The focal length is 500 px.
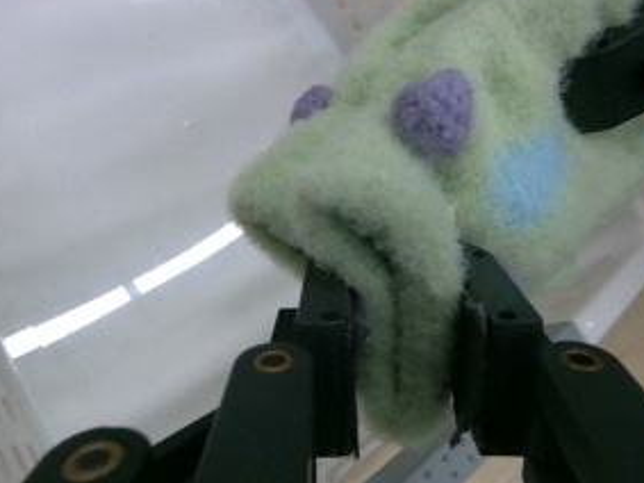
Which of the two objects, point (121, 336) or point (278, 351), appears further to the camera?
point (121, 336)

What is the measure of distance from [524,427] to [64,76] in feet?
0.694

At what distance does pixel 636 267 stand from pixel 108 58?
0.222 m

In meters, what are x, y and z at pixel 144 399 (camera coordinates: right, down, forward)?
(-0.060, 0.054, 0.172)

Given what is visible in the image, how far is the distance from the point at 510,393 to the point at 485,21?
0.066 m

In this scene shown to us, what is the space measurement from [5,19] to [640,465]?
0.822 feet

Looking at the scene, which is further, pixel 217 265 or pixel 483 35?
pixel 217 265

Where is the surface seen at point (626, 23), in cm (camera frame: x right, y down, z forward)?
(5.9, -4.2, 9.1)

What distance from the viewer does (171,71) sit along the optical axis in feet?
0.735

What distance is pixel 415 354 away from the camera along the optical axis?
0.086m

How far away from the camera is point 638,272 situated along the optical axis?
0.158m

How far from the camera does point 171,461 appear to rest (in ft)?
0.212

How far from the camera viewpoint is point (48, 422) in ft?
0.528

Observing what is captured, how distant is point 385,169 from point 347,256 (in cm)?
1.6

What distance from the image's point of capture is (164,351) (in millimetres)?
180

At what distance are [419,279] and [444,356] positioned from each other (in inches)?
0.61

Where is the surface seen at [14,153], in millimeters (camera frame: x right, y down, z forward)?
(-112, -32, 188)

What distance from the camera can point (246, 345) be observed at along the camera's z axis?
0.627 ft

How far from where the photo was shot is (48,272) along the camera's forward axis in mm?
177

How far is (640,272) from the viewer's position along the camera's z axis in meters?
0.158

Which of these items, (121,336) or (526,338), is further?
(121,336)

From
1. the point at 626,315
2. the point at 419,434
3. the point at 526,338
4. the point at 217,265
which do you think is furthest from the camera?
the point at 626,315

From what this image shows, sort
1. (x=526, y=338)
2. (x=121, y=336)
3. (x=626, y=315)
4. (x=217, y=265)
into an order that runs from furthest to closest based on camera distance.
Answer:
(x=626, y=315) > (x=217, y=265) > (x=121, y=336) > (x=526, y=338)
